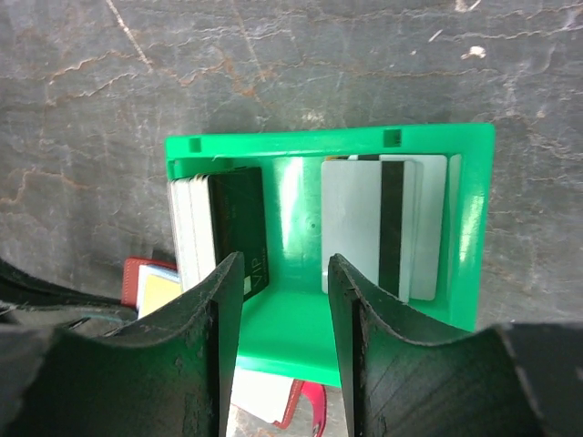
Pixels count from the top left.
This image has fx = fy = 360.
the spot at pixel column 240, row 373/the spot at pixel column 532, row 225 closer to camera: The spot at pixel column 532, row 225.
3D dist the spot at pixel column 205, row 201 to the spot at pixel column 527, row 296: 19 cm.
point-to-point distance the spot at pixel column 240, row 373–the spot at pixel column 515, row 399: 28 cm.
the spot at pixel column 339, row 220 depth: 22 cm.
